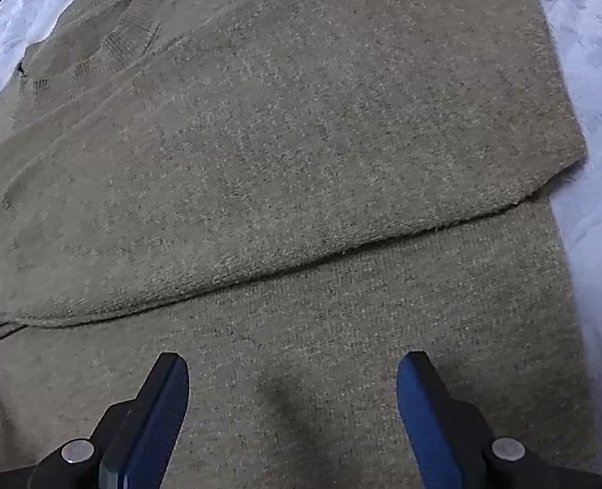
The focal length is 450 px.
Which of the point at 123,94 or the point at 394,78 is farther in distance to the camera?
the point at 123,94

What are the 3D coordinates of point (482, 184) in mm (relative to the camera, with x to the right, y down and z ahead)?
(61, -20, 143)

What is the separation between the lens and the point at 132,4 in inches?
9.41

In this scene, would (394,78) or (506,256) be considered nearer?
(506,256)

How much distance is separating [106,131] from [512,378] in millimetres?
223

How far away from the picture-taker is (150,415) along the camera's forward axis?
3.43 inches

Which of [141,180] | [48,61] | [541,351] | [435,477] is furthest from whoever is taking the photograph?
[48,61]

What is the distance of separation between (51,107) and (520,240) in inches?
10.87

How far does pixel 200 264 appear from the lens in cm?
17.9

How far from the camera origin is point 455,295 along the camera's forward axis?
0.459ft

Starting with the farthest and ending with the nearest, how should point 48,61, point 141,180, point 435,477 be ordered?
point 48,61 → point 141,180 → point 435,477

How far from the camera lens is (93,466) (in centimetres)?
6.9

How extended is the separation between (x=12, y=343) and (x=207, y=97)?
18.5 centimetres

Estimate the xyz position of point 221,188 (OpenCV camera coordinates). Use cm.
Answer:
(-3.3, -2.3, 18.6)

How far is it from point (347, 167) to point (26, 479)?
14.2 cm

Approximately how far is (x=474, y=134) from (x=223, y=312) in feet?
0.380

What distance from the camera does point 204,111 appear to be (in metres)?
0.198

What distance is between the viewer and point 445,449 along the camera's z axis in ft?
0.256

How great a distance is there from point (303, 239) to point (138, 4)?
0.633 feet

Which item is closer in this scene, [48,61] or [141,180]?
[141,180]

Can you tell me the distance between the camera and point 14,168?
255 millimetres

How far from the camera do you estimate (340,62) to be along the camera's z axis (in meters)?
0.175

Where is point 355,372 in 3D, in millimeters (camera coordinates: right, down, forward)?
(19, 43, 147)
